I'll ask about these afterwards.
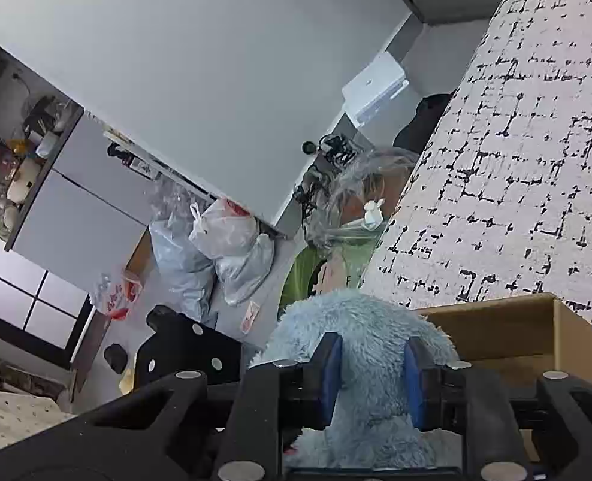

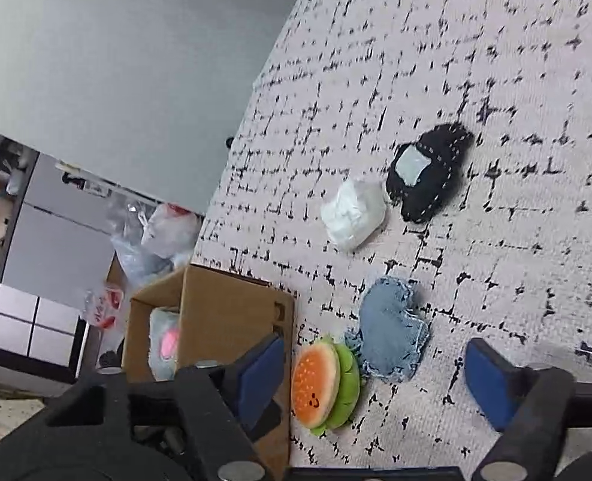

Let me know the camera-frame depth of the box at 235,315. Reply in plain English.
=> From where the picture was taken, the box at 235,315 is about 1.0 ft away.
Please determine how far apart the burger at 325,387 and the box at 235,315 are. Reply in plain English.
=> The actual distance between the burger at 325,387 and the box at 235,315 is close to 0.3 ft.
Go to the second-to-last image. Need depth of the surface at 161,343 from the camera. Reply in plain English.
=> The camera is separated from the surface at 161,343 by 4.0 ft.
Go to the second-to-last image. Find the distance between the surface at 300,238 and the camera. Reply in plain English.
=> Along the camera's viewing axis, the surface at 300,238 is 4.4 ft out.
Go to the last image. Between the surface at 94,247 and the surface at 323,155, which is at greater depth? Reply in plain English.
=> Of the surface at 94,247 and the surface at 323,155, the more remote from the camera is the surface at 94,247.
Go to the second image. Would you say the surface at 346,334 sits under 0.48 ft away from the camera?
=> no
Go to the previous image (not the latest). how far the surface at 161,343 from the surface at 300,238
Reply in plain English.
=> The surface at 161,343 and the surface at 300,238 sit about 1.7 ft from each other.
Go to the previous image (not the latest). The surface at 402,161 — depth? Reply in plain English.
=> The depth of the surface at 402,161 is 3.5 ft.
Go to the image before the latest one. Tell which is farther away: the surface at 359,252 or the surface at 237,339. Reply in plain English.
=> For the surface at 359,252 versus the surface at 237,339, the deeper object is the surface at 237,339.
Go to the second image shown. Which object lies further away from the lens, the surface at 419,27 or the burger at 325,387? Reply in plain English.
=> From the camera's viewpoint, the farther of the surface at 419,27 and the burger at 325,387 is the surface at 419,27.
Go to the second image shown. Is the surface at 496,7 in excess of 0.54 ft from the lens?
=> yes
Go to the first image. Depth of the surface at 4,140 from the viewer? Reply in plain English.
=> The surface at 4,140 appears at a camera distance of 7.3 ft.
